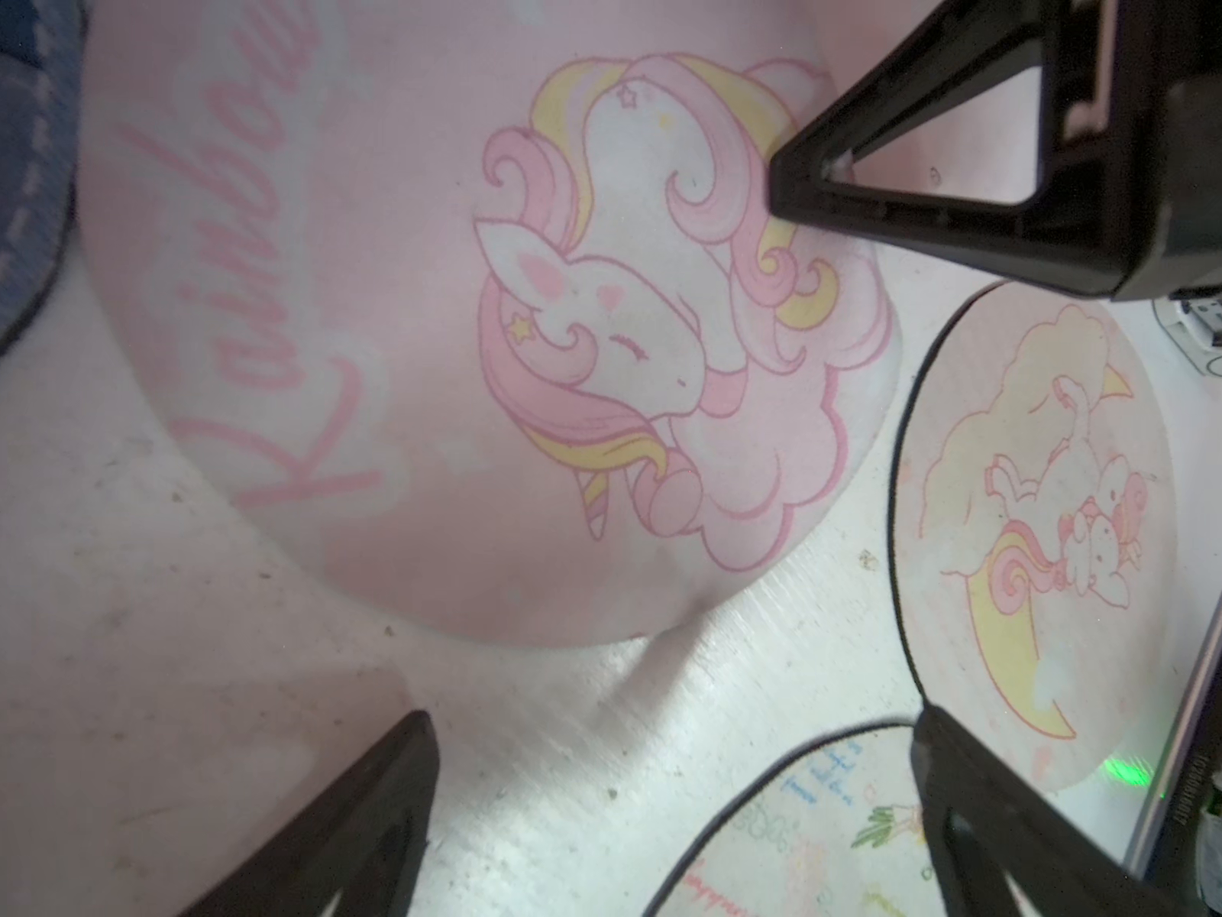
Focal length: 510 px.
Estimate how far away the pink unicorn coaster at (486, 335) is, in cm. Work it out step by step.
Real size ≈ 18.2 cm
Edges: (114, 322), (893, 322)
Size in the image = 893 − 114 = 779 px
Distance = focal length × real size / size in the image = 510 × 18.2 / 779 = 11.9 cm
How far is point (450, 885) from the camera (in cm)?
10.3
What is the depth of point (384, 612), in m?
0.100
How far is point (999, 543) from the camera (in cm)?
17.8
